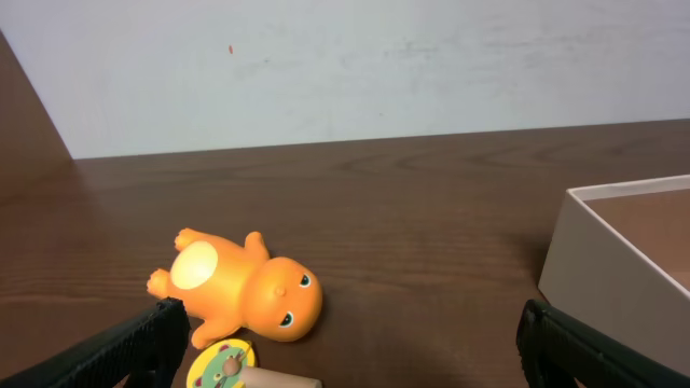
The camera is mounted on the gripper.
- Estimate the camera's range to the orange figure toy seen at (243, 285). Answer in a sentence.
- Its depth is about 26.6 cm.
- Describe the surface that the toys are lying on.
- a dark brown wooden tabletop
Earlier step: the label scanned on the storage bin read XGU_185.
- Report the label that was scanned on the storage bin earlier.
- The label scanned on the storage bin was XGU_185.
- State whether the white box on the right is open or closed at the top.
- The white box is open at the top.
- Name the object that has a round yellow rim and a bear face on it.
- a hand-drum rattle toy
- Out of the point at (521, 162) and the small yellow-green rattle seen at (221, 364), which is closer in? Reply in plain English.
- The small yellow-green rattle seen at (221, 364), by the look of it.
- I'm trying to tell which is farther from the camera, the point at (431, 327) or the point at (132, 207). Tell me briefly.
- Farther: the point at (132, 207)
